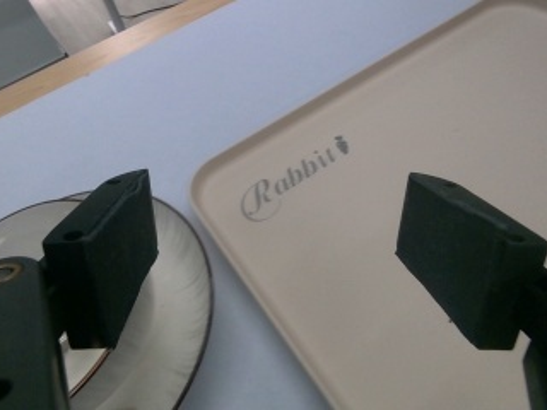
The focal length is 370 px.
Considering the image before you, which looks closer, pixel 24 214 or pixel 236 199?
pixel 24 214

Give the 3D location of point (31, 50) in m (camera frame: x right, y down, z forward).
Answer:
(-1.020, -0.653, 1.499)

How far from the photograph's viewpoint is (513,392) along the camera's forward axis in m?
0.19

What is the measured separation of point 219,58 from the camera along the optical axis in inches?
15.33

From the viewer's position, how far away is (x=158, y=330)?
217 millimetres

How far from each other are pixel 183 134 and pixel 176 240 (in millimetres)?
129

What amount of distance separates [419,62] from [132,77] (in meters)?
0.29

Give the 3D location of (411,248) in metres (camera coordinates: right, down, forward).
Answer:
(0.039, 0.012, 0.107)

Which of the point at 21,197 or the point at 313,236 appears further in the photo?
the point at 21,197

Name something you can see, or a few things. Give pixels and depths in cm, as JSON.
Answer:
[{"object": "tray", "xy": [421, 110], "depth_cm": 30.8}, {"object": "plate", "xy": [173, 325], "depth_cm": 21.7}]

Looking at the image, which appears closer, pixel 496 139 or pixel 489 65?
pixel 496 139

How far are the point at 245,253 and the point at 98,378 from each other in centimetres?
11.9

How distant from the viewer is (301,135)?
307mm

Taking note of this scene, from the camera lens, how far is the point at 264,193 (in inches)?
10.93

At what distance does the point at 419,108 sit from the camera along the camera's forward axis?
0.31 m

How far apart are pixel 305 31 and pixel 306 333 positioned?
0.32 meters

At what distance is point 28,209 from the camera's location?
0.20 m

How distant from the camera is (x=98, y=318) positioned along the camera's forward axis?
0.248ft
